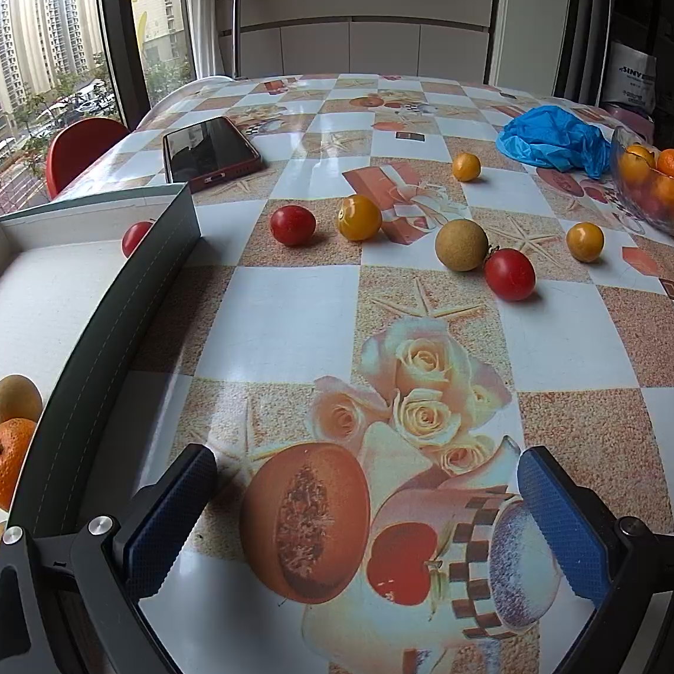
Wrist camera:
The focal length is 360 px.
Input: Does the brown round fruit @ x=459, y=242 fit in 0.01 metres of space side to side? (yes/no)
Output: no
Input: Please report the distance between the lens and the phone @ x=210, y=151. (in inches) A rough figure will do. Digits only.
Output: 10
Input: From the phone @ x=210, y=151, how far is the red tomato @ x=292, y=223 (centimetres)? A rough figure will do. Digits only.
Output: 16
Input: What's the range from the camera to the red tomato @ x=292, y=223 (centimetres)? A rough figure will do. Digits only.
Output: 17
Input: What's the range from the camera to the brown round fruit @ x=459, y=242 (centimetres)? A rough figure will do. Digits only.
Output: 15
